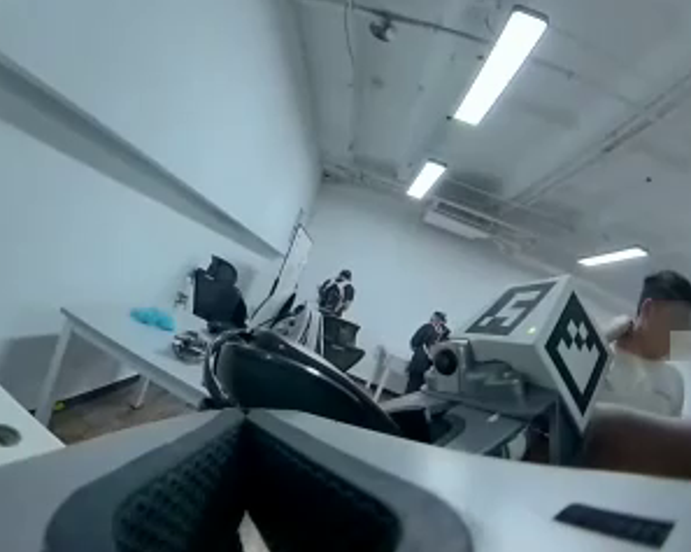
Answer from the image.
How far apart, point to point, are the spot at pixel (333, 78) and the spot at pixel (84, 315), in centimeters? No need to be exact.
About 296cm.

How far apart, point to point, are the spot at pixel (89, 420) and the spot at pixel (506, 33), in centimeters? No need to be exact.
About 319cm.

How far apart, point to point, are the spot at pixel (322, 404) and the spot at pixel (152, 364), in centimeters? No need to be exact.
About 115cm.

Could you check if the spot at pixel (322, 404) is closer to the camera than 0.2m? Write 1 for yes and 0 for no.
1

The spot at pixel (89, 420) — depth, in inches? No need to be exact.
Roughly 62in from the viewpoint.

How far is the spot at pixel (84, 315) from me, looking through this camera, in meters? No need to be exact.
1.16m or so.

